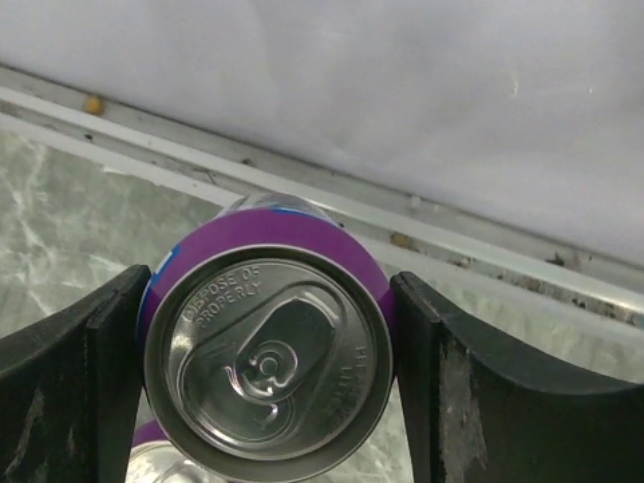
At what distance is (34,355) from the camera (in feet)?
0.272

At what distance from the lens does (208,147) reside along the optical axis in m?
0.348

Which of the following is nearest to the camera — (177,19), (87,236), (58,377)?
(58,377)

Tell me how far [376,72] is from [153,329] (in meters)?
0.224

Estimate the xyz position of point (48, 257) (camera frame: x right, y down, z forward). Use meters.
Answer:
(-0.174, 0.010, 0.327)

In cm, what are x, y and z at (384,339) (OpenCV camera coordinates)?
(1.4, 2.2, 11.9)

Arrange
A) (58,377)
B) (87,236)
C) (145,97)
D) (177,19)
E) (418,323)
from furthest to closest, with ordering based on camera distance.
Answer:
(145,97) > (87,236) > (177,19) > (418,323) > (58,377)

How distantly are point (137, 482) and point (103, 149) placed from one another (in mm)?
224

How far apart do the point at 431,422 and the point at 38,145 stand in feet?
1.084

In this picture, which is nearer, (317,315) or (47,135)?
(317,315)

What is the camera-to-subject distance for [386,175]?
340 mm

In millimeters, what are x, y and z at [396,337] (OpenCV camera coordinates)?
(18, 23, 128)

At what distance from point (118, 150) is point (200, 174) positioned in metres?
0.060

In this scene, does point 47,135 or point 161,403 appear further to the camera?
point 47,135

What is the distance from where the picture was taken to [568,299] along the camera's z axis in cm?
30.8

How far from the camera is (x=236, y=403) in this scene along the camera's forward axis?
0.116 m

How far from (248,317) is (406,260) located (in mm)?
199

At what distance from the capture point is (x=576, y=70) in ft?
0.848

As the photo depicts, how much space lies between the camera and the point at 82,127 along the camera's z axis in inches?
13.69

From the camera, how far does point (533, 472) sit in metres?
0.063

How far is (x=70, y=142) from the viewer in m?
0.339

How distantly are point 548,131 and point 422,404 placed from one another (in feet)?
0.743
